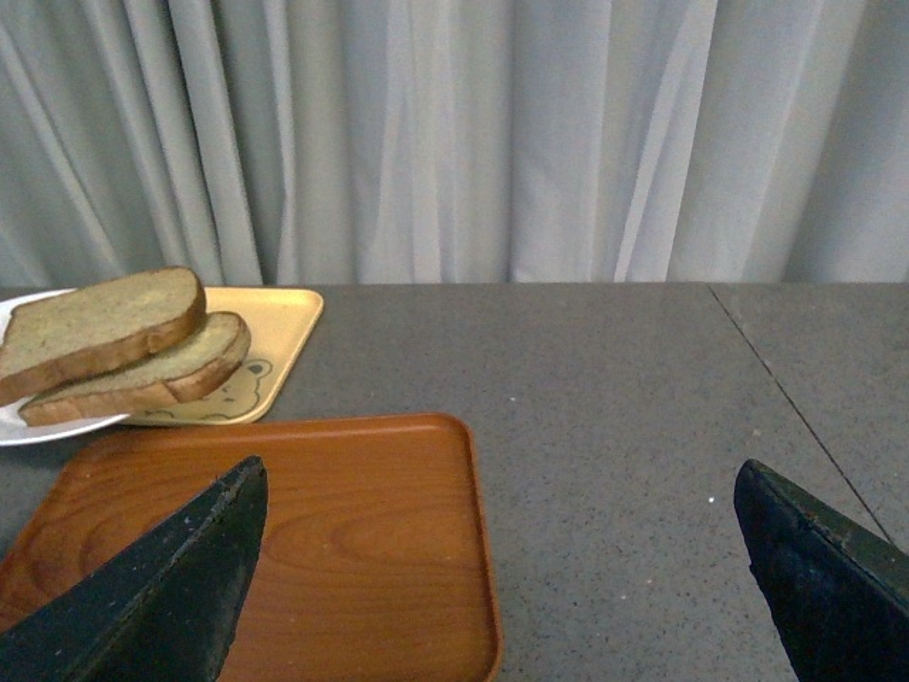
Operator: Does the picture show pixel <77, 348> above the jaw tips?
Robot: yes
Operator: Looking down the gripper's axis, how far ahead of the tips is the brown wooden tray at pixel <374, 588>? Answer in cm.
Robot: around 14.7cm
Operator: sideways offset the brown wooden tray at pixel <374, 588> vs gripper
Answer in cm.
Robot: left 5.7cm
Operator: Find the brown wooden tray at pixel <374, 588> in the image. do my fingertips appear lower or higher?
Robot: higher
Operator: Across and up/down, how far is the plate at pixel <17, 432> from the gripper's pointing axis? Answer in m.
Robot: left 0.323m, down 0.185m
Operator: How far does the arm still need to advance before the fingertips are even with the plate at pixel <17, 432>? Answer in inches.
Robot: around 9.5in
